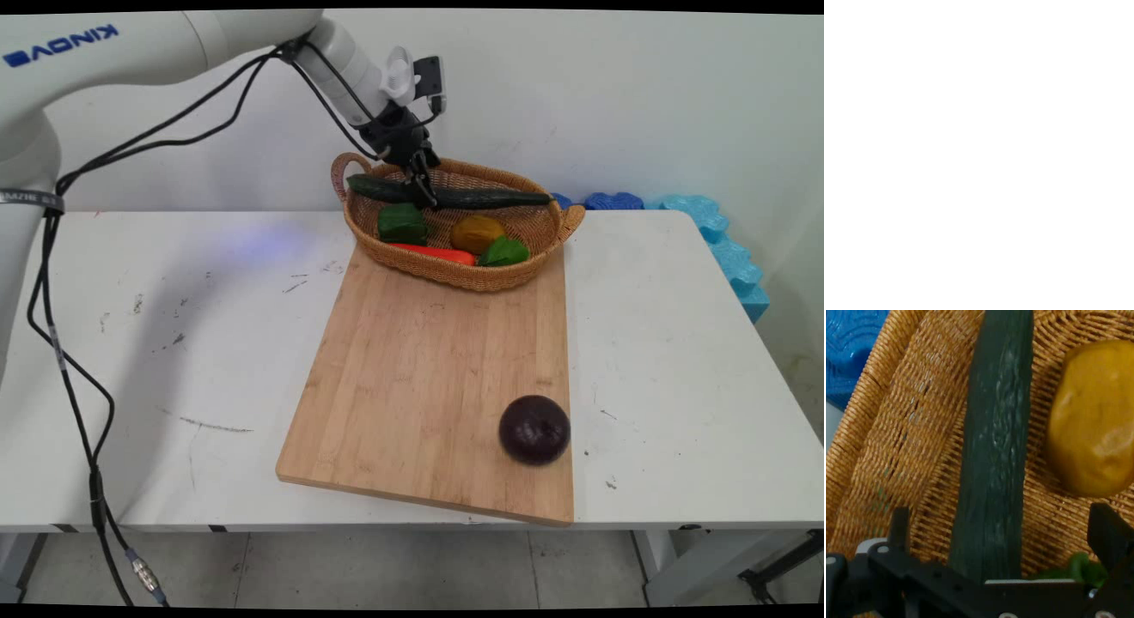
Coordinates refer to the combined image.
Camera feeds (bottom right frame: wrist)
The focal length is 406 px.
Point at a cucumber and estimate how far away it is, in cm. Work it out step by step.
Location: (995, 457)
Opposite edges: (963, 444), (1025, 447)
Size in the image = √((1025 − 963)² + (447 − 444)²) = 62 px
True size ≈ 3.3 cm
Depth = focal length × true size ÷ size in the image = 406 × 3.3 ÷ 62 = 21.6 cm
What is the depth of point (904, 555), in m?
0.132
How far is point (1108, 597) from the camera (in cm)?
10.3
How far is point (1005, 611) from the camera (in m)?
0.098
